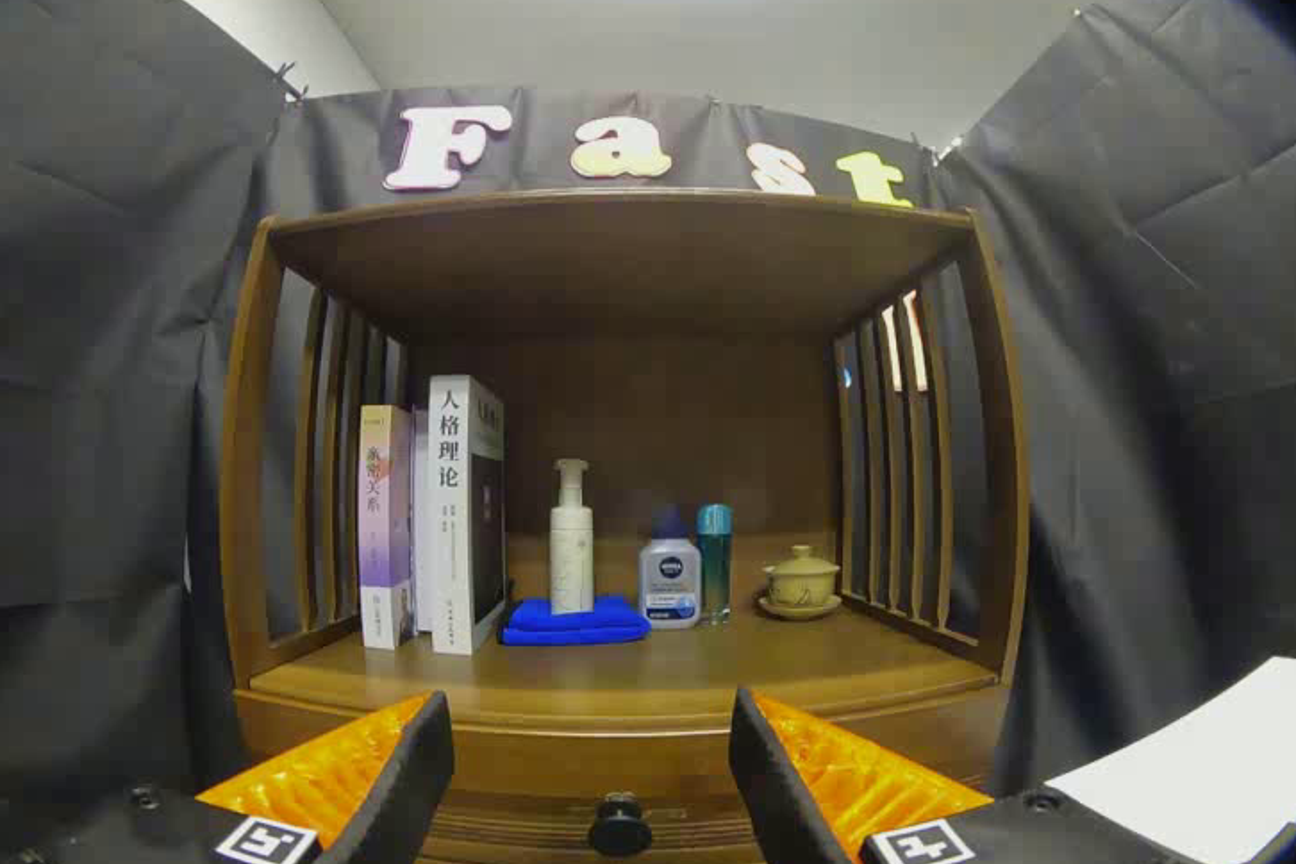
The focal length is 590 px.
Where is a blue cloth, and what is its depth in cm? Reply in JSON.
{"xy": [614, 622], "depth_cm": 50.9}
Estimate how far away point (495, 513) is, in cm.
58.5
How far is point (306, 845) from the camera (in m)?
0.061
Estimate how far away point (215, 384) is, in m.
0.814
